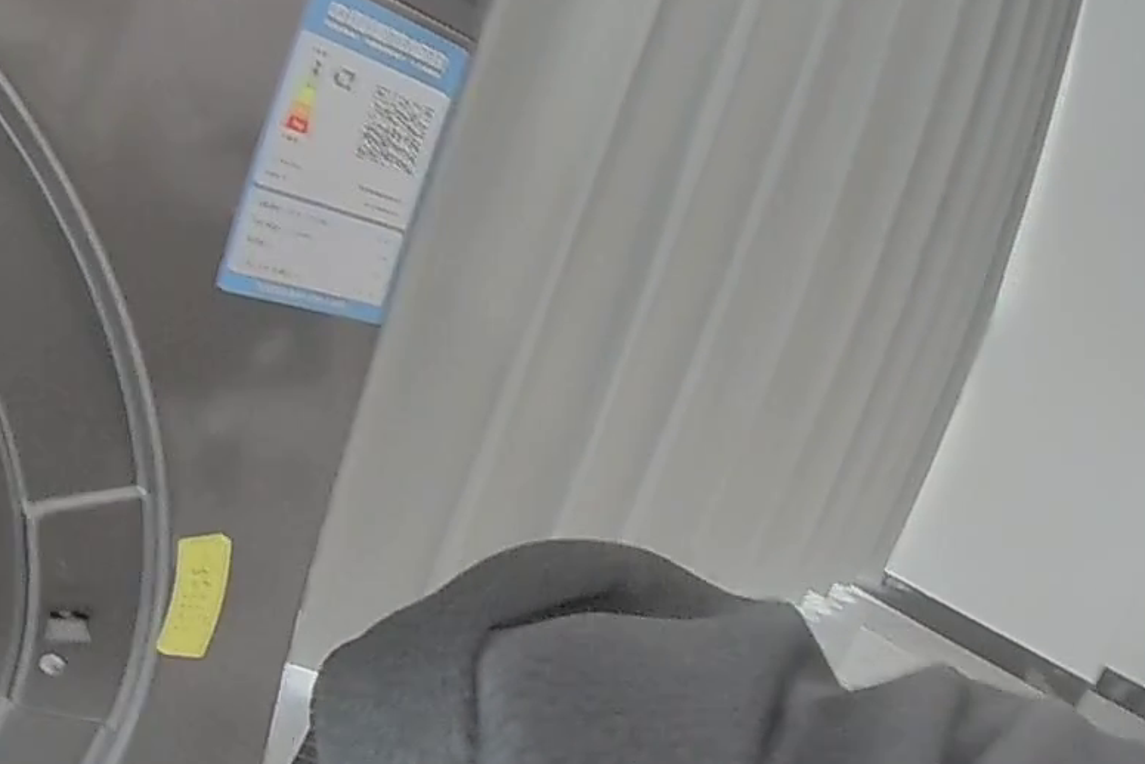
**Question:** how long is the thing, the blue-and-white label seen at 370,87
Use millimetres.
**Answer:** 110 millimetres

